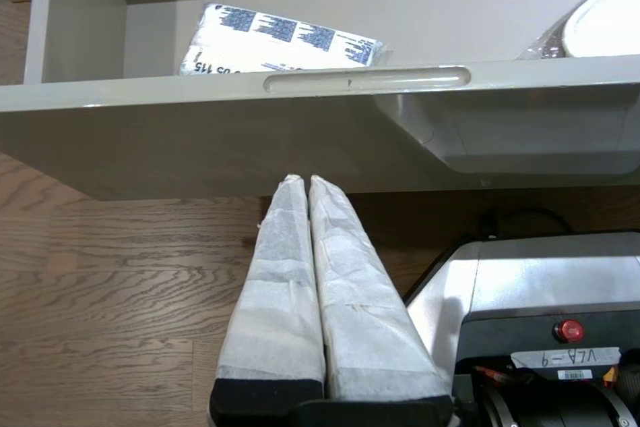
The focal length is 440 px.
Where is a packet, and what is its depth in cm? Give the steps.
Location: (277, 36)
Edges: (191, 39), (356, 35)
Size in pixels = √((356 − 191)² + (39 − 35)²) = 165 px
Physical size ≈ 17.8 cm
Distance = focal length × physical size ÷ size in pixels = 440 × 17.8 ÷ 165 = 47.5 cm
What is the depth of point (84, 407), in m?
0.831
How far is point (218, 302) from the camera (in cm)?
85.4
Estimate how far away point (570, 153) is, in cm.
35.7
